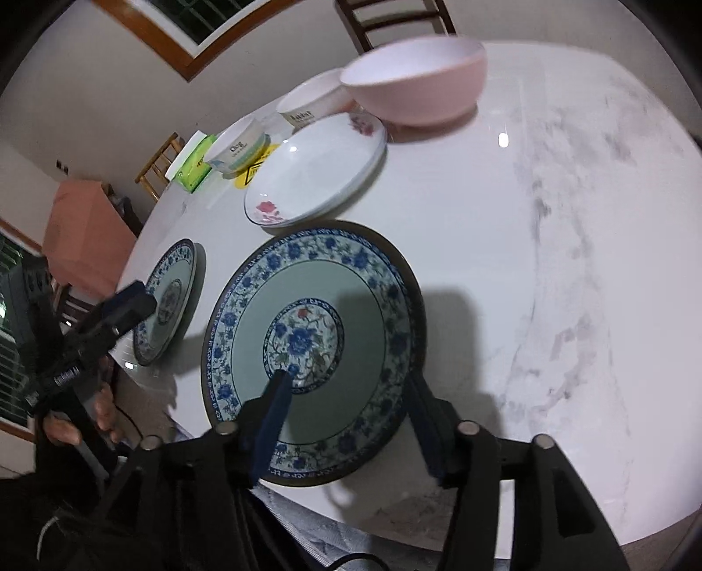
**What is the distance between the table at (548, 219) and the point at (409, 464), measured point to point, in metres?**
0.188

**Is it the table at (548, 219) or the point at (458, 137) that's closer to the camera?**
table at (548, 219)

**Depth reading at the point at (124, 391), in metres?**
1.611

